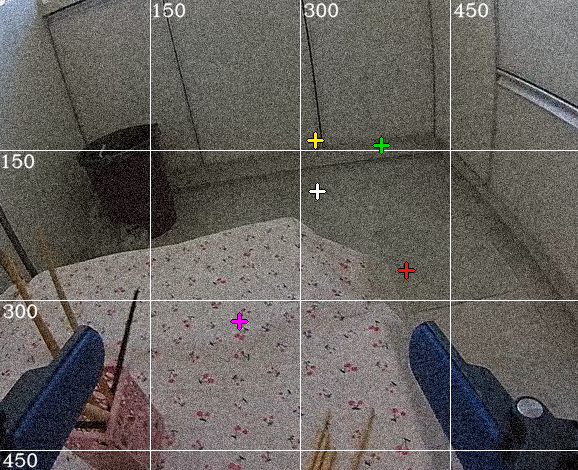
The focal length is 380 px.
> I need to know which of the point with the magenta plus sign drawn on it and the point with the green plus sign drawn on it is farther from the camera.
point with the green plus sign drawn on it
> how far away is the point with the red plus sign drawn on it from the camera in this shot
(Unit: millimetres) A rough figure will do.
853
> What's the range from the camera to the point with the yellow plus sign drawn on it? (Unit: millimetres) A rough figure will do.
1231
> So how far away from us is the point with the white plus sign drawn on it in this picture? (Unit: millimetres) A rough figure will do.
1189
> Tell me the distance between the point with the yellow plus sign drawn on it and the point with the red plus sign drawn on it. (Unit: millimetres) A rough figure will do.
575
